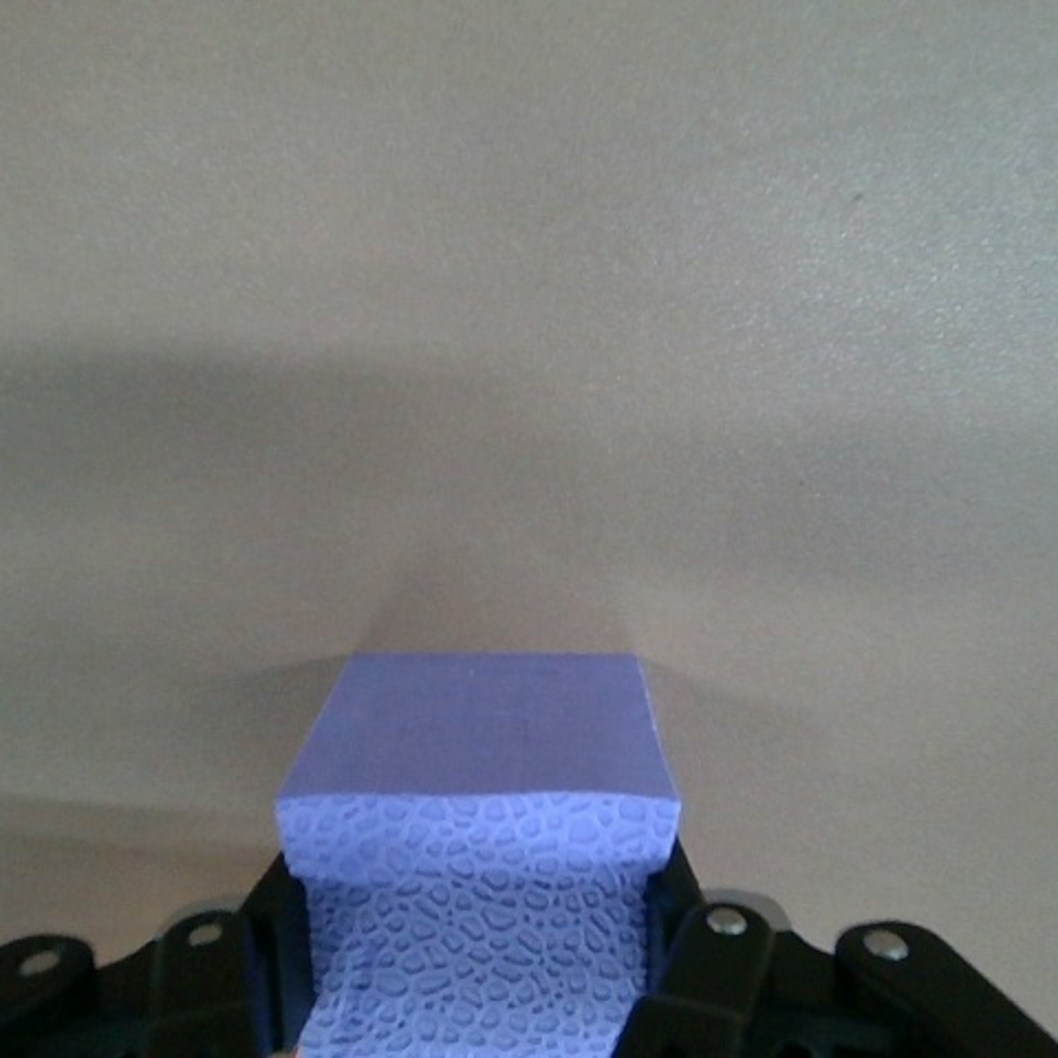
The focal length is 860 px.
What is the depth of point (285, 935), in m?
0.122
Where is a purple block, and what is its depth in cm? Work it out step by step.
Location: (481, 810)
Edge pixels: (285, 856), (666, 856)
Size in pixels = 666 − 285 = 381 px
Real size ≈ 5.7 cm
Depth = focal length × real size ÷ size in pixels = 860 × 5.7 ÷ 381 = 12.9 cm
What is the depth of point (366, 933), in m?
0.126
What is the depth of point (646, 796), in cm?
12.4
